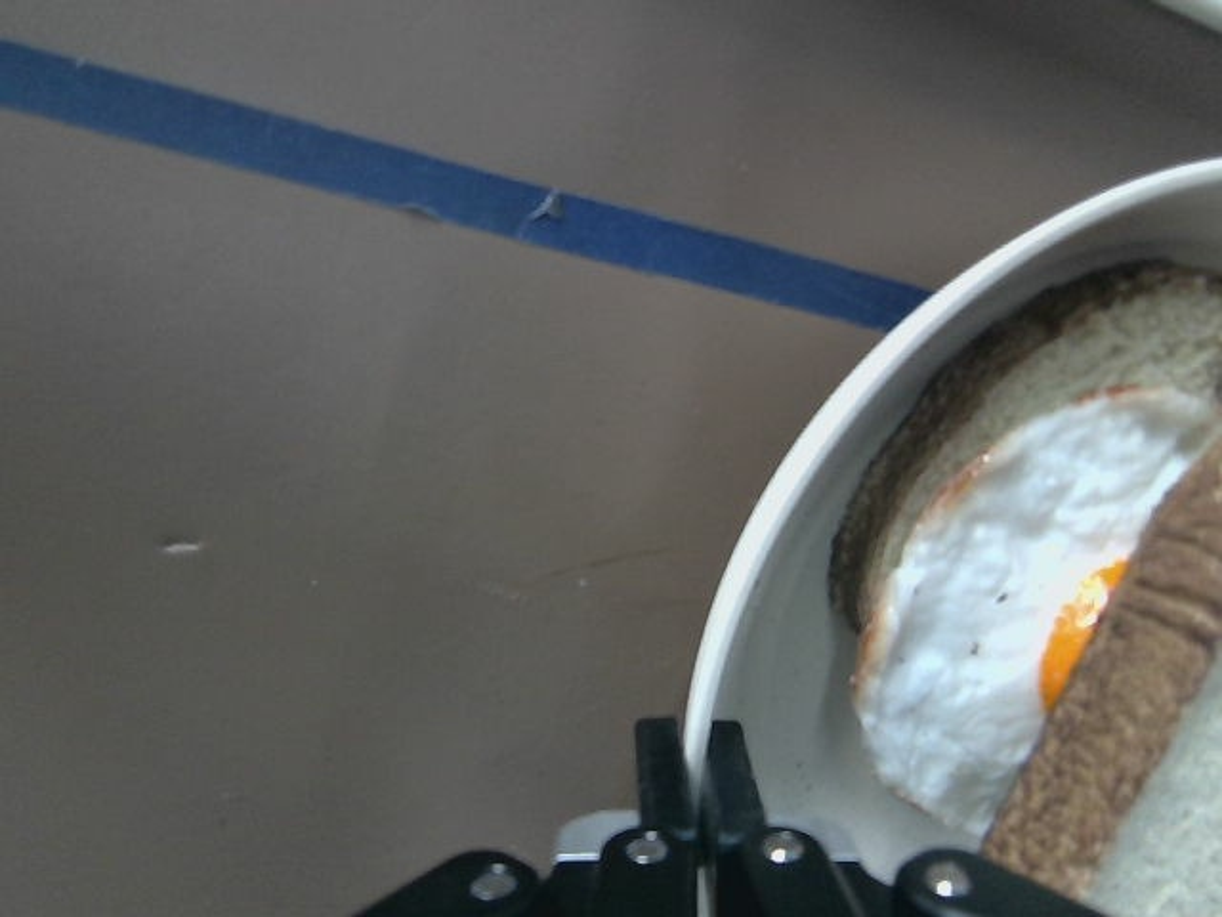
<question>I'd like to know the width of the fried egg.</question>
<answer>It's about 3.4 centimetres across.</answer>
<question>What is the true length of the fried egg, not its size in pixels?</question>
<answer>About 7.9 centimetres.</answer>
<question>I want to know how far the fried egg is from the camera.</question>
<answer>Estimated at 15.0 centimetres.</answer>
